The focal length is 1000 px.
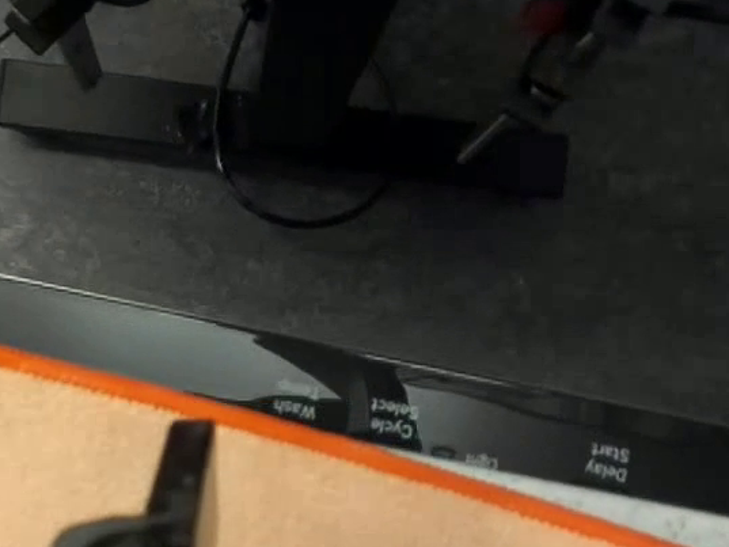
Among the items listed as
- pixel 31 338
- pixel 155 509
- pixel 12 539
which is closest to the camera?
pixel 155 509

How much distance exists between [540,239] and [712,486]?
0.906 m

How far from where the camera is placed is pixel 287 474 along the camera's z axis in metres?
0.234

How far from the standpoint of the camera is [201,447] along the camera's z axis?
0.463ft

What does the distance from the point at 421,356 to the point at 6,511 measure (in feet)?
3.089

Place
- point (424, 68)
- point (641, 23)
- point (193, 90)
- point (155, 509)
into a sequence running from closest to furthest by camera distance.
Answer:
point (155, 509) → point (641, 23) → point (193, 90) → point (424, 68)

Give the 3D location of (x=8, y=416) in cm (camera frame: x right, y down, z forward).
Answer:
(-8.4, 3.4, 22.7)

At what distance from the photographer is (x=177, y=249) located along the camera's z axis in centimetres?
113.1

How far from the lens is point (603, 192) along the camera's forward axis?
121.0cm

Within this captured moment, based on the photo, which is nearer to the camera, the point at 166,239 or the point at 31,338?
the point at 31,338

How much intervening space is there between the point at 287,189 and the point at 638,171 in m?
0.420

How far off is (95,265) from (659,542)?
0.959 meters

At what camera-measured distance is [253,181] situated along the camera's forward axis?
1139 millimetres

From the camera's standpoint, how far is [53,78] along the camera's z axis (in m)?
1.075

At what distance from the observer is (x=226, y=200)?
1146 millimetres

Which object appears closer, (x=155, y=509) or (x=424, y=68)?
(x=155, y=509)

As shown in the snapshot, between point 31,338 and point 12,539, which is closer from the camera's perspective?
point 12,539

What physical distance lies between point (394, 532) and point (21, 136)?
3.278ft

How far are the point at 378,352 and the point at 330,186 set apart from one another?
19.8 cm

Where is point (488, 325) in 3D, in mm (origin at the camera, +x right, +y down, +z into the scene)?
(142, 61, 1169)

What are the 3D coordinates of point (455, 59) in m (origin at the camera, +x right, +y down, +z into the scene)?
(0.104, -0.249, 1.190)

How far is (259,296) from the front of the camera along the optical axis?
1.136 meters

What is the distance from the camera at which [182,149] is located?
1091mm
